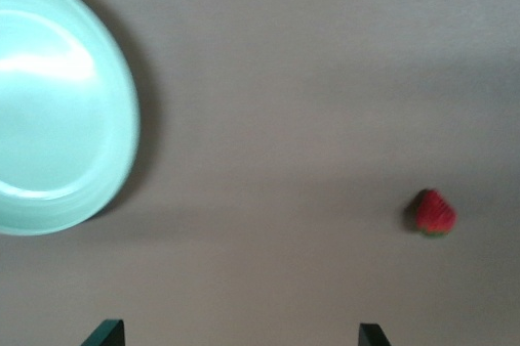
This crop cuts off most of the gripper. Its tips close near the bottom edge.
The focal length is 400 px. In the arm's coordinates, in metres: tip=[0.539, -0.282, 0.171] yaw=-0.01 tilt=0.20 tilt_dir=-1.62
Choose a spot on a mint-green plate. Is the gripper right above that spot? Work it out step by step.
Mint-green plate: at (36, 105)
Where the gripper would land: (255, 206)
Offset right in the picture ~ -0.168 m
Offset up in the picture ~ 0.088 m
Picture right, in the arm's axes = (cos(yaw), sin(yaw)) = (cos(-0.01), sin(-0.01)) = (1.000, -0.010)
Picture up, in the arm's axes = (-sin(yaw), cos(yaw)) = (0.010, 1.000)
Move = offset right * picture right + offset up * picture up = -0.168 * (1.000, -0.010) + 0.088 * (0.010, 1.000) = (-0.167, 0.090) m
New position = tip + move = (0.539, -0.282) + (-0.167, 0.090) = (0.372, -0.192) m
Distance to move = sqrt((-0.167)**2 + 0.090**2) = 0.190 m
Lined up (within 0.02 m)? 0.190 >= 0.02, so no
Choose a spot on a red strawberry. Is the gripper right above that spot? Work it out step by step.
Red strawberry: at (435, 215)
Where the gripper would land: (255, 206)
Offset right in the picture ~ 0.144 m
Offset up in the picture ~ -0.003 m
Picture right, in the arm's axes = (cos(yaw), sin(yaw)) = (cos(-0.01), sin(-0.01)) = (1.000, -0.010)
Picture up, in the arm's axes = (-sin(yaw), cos(yaw)) = (0.010, 1.000)
Move = offset right * picture right + offset up * picture up = 0.144 * (1.000, -0.010) + (-0.003) * (0.010, 1.000) = (0.144, -0.004) m
New position = tip + move = (0.539, -0.282) + (0.144, -0.004) = (0.683, -0.286) m
Distance to move = sqrt(0.144**2 + (-0.004)**2) = 0.144 m
Lined up (within 0.02 m)? 0.144 >= 0.02, so no
